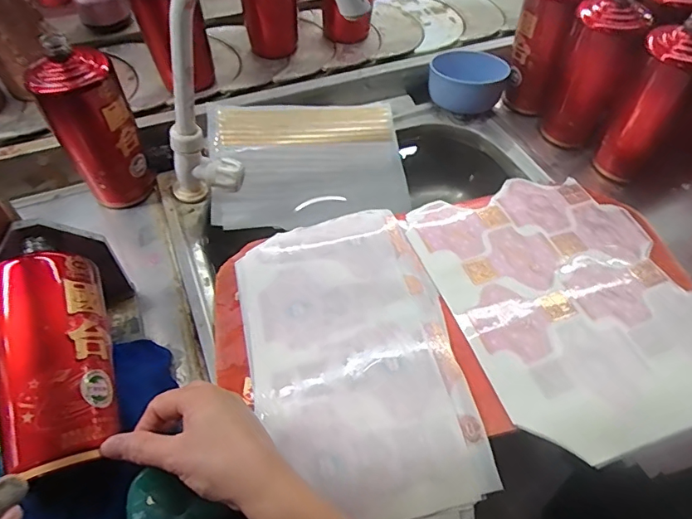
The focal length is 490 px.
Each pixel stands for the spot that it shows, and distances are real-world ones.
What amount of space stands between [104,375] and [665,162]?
0.707m

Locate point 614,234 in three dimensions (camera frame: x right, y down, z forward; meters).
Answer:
(0.306, -0.029, 0.559)

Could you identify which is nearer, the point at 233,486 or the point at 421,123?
the point at 233,486

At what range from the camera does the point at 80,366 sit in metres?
0.355

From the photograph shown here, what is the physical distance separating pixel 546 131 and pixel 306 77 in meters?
0.352

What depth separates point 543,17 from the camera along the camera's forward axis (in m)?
0.617

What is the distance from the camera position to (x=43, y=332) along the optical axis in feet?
1.151

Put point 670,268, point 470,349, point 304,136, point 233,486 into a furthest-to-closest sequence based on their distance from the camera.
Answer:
point 304,136
point 670,268
point 470,349
point 233,486

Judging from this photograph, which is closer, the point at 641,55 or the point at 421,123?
the point at 641,55

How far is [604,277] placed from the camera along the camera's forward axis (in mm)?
528

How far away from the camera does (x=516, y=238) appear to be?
22.22 inches

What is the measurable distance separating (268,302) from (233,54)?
450 millimetres

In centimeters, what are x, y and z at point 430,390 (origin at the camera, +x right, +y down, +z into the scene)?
(7.7, 12.0, 44.8)

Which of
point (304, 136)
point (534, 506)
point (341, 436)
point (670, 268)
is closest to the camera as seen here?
point (341, 436)

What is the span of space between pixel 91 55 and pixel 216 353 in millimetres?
317

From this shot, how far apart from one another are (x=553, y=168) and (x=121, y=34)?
0.655 metres

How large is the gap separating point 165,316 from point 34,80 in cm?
25.3

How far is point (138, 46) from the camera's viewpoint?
736mm

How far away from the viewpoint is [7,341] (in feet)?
1.123

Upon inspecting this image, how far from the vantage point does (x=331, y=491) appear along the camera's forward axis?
0.395m

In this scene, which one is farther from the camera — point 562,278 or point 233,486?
point 562,278

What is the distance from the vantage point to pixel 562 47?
619mm

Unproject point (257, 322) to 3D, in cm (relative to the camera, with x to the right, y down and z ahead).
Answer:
(-8.8, 6.2, 48.6)
